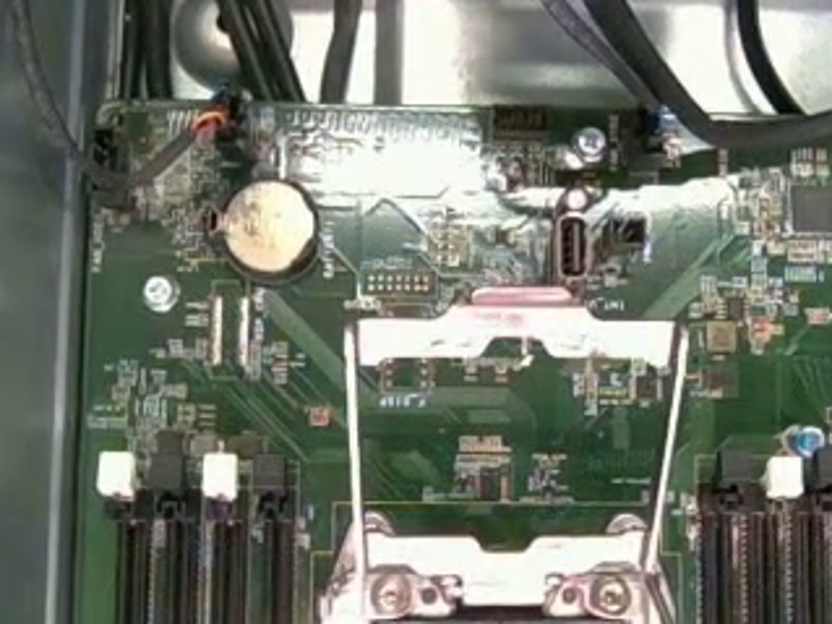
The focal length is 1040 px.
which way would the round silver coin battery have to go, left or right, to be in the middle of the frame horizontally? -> right
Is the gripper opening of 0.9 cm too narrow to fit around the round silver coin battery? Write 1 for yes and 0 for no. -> 1
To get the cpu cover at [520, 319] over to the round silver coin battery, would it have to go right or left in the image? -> left
